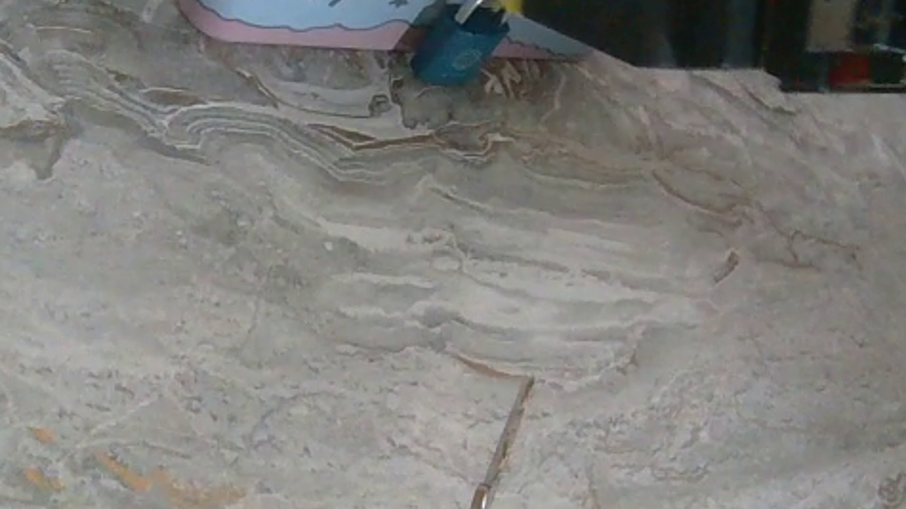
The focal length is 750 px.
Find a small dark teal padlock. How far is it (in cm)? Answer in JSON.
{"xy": [470, 29], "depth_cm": 23.3}
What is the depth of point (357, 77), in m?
0.238
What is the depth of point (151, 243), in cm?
18.5
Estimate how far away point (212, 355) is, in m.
0.184
